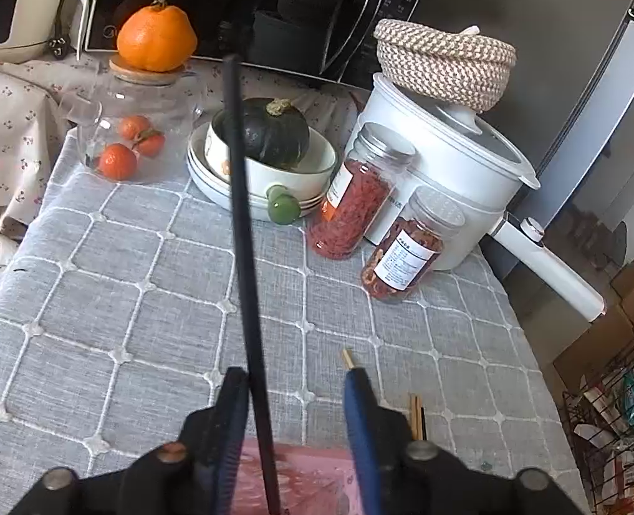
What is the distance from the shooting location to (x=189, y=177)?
42.5 centimetres

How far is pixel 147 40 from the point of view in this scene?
0.945 feet

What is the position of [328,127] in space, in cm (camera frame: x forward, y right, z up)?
(63.9, 2.1, 22.5)

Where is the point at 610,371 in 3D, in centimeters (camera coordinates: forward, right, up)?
(54.0, 55.7, -20.0)

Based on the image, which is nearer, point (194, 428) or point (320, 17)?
point (194, 428)

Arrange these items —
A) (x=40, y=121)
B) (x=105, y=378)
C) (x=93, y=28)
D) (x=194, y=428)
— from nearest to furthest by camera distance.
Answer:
(x=194, y=428) < (x=105, y=378) < (x=93, y=28) < (x=40, y=121)

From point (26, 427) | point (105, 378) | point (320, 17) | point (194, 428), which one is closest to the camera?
point (194, 428)

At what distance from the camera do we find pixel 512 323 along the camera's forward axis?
0.471 metres

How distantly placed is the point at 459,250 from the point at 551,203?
0.766 feet

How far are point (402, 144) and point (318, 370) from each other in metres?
0.223

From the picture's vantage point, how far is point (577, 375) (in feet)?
2.991

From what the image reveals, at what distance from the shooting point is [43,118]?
0.356 m

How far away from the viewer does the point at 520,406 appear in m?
0.363

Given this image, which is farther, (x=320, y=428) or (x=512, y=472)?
(x=512, y=472)

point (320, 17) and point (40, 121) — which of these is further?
point (320, 17)

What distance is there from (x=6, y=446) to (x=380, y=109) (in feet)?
1.489

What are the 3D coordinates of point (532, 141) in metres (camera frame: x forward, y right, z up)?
(0.546, 0.359, 0.198)

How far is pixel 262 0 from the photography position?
1.336ft

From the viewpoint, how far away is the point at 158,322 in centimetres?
27.5

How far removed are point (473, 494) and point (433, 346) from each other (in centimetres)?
33.5

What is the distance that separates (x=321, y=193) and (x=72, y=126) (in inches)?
13.20

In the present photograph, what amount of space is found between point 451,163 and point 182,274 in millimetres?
279

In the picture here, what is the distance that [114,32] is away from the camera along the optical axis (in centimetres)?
33.8
